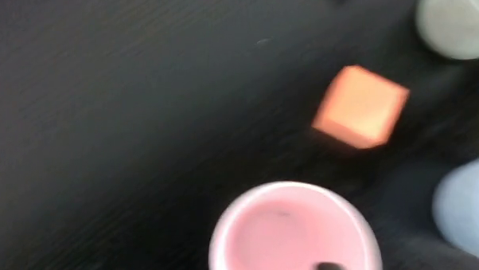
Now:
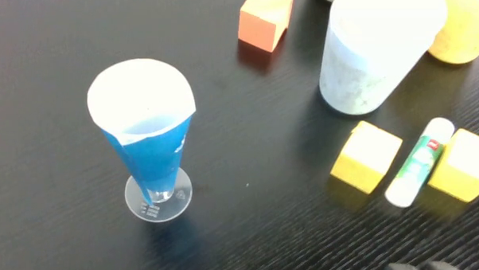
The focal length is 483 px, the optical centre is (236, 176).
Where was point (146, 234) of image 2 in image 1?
out of view
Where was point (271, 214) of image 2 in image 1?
out of view
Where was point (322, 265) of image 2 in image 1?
out of view
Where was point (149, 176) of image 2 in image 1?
out of view
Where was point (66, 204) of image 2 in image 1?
out of view
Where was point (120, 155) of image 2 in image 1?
out of view
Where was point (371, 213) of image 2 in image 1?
out of view
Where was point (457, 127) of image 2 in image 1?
out of view
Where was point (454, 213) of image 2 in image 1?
out of view
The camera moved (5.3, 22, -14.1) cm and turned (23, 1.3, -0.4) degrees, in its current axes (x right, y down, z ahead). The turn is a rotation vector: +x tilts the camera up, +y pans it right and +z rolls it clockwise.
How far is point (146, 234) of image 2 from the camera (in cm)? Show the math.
Same point in image 1: out of view, so can't triangulate
Estimated depth ~ 37.6 cm
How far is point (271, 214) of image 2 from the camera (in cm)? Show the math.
Same point in image 1: out of view, so can't triangulate
Estimated depth ~ 39.0 cm
